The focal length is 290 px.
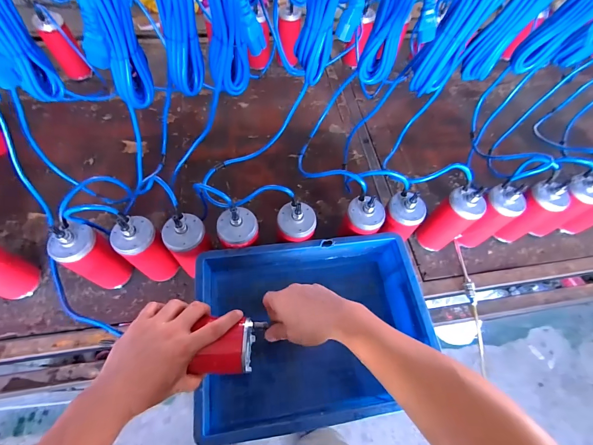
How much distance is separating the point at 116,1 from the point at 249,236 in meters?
0.379

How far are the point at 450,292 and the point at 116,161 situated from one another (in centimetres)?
94.7

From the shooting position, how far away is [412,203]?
1.900ft

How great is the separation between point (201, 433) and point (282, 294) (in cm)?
23.0

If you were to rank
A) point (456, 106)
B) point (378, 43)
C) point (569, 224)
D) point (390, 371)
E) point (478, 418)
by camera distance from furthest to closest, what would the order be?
point (456, 106) > point (569, 224) > point (378, 43) > point (390, 371) > point (478, 418)

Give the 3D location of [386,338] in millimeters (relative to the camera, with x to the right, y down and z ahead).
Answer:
(101, 131, 333)

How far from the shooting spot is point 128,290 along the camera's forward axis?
0.648m

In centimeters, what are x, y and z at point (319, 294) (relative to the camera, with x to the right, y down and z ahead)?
(3.0, 9.6, 39.1)

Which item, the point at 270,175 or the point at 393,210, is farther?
the point at 270,175

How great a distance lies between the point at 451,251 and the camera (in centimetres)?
73.6

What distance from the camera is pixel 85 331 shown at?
0.626m

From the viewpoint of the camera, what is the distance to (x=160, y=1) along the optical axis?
1.291ft

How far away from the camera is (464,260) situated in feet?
2.429

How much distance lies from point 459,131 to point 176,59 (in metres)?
0.895

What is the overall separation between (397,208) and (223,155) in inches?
19.64

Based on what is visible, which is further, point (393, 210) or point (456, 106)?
point (456, 106)

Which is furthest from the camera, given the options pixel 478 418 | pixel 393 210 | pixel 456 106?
pixel 456 106

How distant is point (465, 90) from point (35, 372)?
143.1 centimetres

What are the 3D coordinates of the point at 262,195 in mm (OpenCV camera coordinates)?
(-90, -72, 781)

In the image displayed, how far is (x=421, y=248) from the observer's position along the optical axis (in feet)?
2.438

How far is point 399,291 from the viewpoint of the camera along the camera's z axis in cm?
59.4

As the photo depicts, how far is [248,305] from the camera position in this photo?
2.003 ft
